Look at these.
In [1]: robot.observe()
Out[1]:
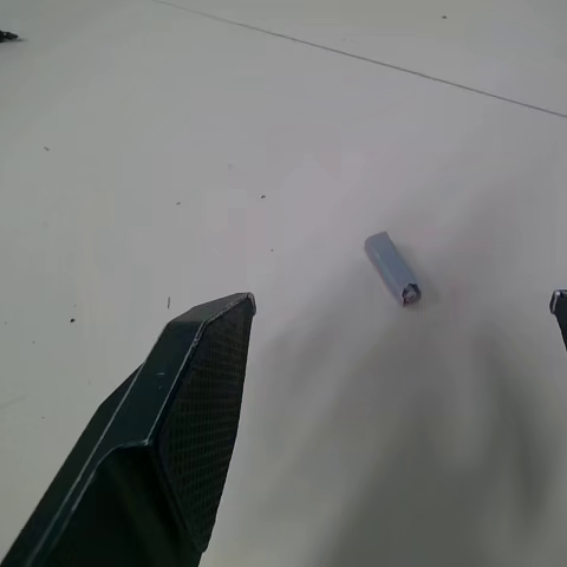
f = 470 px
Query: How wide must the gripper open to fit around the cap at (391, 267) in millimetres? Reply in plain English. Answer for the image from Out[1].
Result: The cap at (391, 267) has a width of 11 mm.
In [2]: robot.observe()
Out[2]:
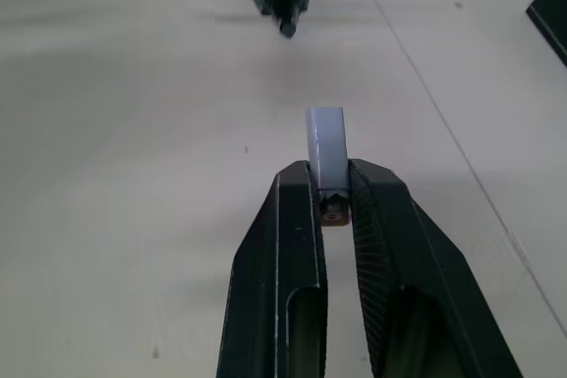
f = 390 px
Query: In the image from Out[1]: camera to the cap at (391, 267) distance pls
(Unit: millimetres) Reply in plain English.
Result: The cap at (391, 267) is at a depth of 168 mm.
